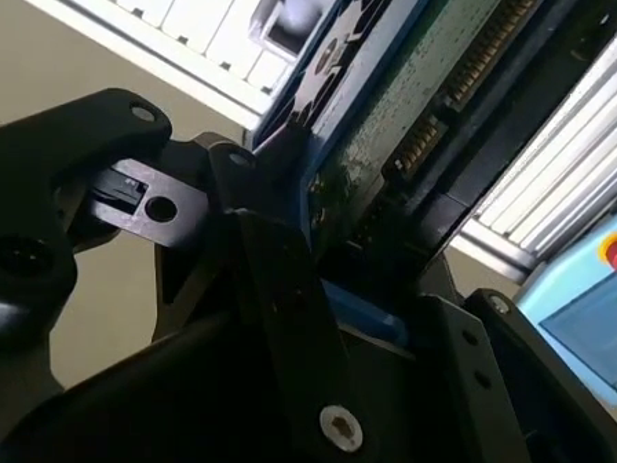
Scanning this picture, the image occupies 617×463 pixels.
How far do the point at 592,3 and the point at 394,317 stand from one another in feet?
0.224

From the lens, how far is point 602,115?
1.547 feet

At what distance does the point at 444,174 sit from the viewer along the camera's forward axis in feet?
0.350

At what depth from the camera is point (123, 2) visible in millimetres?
418

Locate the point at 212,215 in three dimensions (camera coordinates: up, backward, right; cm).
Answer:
(0.3, -10.4, -1.8)

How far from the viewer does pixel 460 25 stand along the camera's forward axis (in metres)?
0.106

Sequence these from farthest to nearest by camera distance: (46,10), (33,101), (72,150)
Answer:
(33,101) → (46,10) → (72,150)

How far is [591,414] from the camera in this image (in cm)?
9.9

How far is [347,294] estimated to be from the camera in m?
0.110

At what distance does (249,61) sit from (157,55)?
7.7cm

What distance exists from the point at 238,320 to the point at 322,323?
0.043 ft

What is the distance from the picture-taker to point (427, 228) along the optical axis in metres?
0.112

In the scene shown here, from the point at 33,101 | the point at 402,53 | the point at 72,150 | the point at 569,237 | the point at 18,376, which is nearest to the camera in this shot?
the point at 18,376

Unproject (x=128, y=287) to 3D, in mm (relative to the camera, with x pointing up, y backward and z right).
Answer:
(-161, -1600, -524)

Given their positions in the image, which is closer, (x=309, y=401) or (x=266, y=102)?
(x=309, y=401)

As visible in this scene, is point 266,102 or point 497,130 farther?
point 266,102

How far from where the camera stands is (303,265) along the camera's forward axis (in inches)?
3.69

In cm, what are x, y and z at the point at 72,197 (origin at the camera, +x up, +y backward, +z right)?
(0.6, -9.1, -4.0)

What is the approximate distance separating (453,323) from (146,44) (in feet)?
1.342

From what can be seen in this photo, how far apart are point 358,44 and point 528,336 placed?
0.290 feet

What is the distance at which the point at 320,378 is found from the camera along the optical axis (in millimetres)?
74

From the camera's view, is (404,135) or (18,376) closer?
(18,376)
